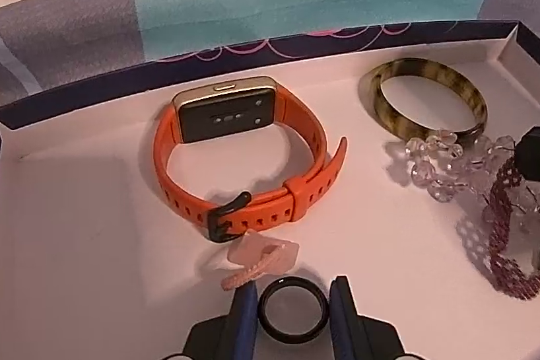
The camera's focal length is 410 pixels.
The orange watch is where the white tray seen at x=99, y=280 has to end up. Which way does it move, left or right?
Right
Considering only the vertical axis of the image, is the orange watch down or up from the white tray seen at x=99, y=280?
Up
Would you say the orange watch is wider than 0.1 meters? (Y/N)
N
